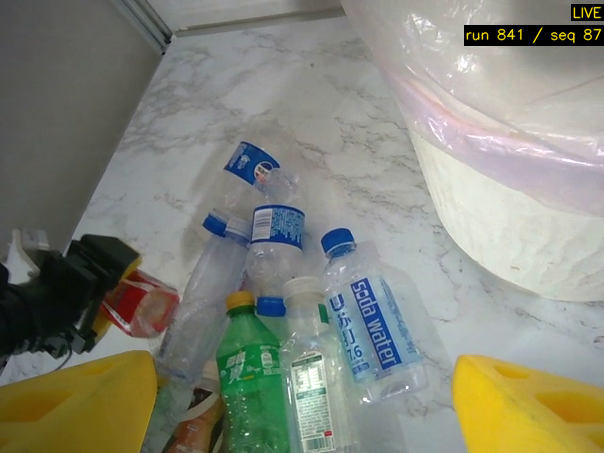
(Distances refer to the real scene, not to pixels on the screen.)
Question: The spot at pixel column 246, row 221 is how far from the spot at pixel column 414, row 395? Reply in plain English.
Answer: A straight line from the spot at pixel column 414, row 395 to the spot at pixel column 246, row 221 would be 9.6 inches long.

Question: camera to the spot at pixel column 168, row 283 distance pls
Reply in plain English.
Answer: The spot at pixel column 168, row 283 has a depth from the camera of 18.9 inches.

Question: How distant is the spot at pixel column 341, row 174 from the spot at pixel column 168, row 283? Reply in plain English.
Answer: The spot at pixel column 168, row 283 and the spot at pixel column 341, row 174 are 10.3 inches apart.

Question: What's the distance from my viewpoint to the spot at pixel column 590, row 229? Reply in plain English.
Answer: In camera coordinates, the spot at pixel column 590, row 229 has a depth of 6.5 inches.

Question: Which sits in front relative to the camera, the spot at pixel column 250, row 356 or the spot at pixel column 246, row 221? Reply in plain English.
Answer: Measured from the camera, the closer of the spot at pixel column 250, row 356 and the spot at pixel column 246, row 221 is the spot at pixel column 250, row 356.

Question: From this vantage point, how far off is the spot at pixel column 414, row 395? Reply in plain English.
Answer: The z-distance from the camera to the spot at pixel column 414, row 395 is 12.9 inches.

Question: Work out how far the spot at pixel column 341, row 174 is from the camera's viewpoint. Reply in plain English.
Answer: The estimated depth of the spot at pixel column 341, row 174 from the camera is 17.4 inches.

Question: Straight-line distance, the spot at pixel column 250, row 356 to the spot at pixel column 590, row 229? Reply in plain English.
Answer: Between the spot at pixel column 250, row 356 and the spot at pixel column 590, row 229, the distance is 10.6 inches.

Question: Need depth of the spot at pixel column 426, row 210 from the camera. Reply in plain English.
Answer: The picture puts the spot at pixel column 426, row 210 at a depth of 15.2 inches.

